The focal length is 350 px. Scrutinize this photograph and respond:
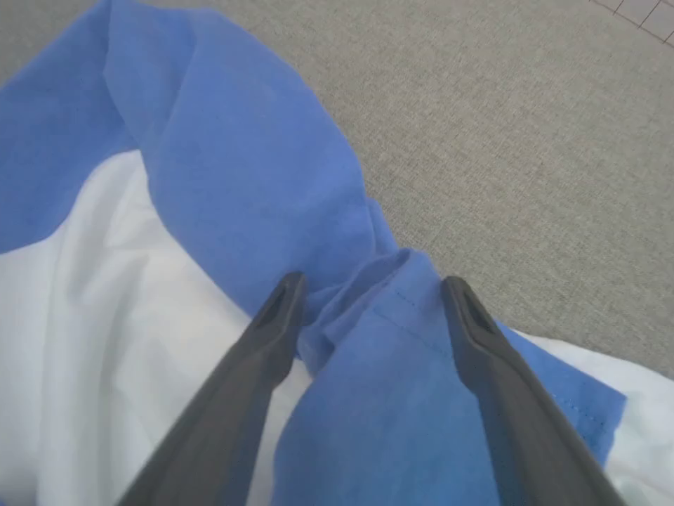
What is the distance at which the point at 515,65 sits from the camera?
0.573 ft

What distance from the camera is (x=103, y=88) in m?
0.152

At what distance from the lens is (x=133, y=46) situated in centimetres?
13.5

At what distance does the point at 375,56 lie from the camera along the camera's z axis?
0.177 meters

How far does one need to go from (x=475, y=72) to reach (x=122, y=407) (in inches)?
8.59

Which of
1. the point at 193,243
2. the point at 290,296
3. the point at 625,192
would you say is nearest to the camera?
the point at 290,296

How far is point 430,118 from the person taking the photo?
16.5cm

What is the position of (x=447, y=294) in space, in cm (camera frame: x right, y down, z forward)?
(3.2, 1.2, 9.7)

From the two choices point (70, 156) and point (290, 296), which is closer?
point (290, 296)

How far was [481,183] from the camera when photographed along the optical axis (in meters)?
0.154

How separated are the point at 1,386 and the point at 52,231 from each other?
6.5 cm

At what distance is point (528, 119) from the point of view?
0.537 ft

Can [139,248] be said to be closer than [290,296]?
No

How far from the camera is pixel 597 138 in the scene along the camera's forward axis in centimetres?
16.0

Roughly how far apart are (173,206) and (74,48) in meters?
0.089

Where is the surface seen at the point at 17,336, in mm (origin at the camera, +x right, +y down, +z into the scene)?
(-129, 34, 144)

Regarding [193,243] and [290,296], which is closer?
[290,296]

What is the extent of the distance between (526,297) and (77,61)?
21.3cm

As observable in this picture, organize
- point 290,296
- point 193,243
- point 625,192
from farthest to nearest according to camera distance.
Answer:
1. point 625,192
2. point 193,243
3. point 290,296

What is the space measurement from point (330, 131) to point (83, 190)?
105 mm

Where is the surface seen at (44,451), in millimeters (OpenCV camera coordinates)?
(-107, 73, 129)

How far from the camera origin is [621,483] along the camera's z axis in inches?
4.61

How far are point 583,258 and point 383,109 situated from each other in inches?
4.46
